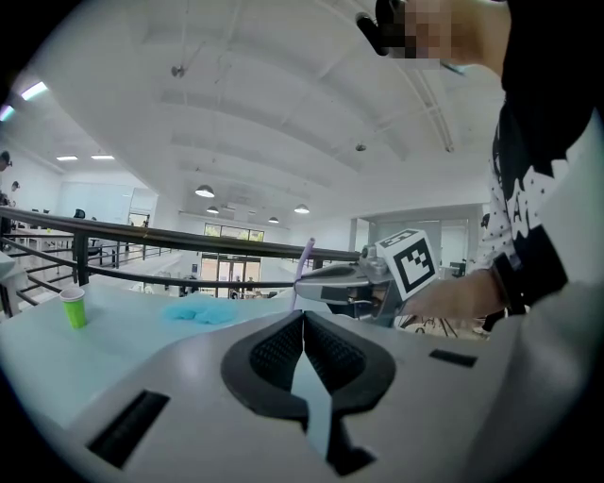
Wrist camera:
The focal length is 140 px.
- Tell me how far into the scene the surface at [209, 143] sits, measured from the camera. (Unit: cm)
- ~332.7 cm
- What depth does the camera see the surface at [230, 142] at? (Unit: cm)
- ~347.2 cm
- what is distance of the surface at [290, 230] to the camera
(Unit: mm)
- ~7742 mm
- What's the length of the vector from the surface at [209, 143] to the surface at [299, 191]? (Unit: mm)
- ~4088 mm
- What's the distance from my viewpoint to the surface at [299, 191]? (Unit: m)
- ~6.396 m
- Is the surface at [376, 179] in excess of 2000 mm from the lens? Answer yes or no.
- yes
